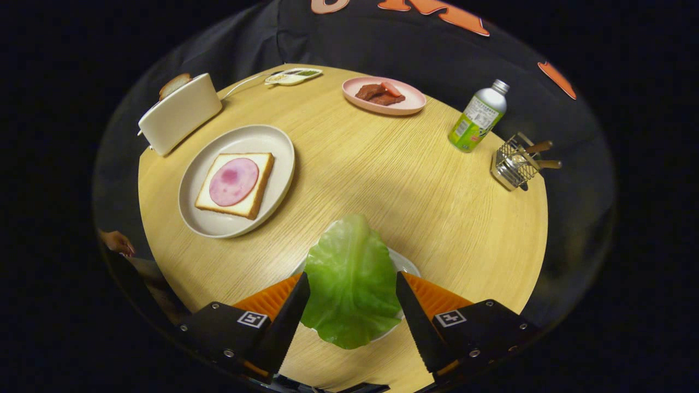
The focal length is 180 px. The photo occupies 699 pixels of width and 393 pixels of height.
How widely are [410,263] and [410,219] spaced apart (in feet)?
0.212

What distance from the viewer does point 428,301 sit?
0.091 metres

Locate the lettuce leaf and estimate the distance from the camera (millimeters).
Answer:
[352,281], 134 millimeters

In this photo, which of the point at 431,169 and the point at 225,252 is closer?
the point at 225,252

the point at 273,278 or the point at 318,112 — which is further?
the point at 318,112

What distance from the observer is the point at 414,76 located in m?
0.410

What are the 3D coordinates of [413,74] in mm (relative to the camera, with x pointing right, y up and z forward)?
(193, 478, 403)

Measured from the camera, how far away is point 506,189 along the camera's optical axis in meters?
0.256

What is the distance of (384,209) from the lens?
219mm

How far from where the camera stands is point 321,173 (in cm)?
23.7

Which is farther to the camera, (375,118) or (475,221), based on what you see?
(375,118)

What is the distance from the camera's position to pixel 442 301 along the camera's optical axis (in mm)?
89

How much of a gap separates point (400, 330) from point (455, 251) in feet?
0.438

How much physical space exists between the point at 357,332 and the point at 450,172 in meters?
0.278

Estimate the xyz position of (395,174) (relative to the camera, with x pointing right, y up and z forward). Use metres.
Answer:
(0.059, 0.048, 0.245)

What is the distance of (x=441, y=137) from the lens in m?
0.297

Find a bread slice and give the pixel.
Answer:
(173,84)

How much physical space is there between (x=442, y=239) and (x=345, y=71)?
0.651 m

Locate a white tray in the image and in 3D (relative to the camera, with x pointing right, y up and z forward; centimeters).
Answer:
(407, 265), at (5.8, -7.7, 18.0)

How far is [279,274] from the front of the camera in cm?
17.7
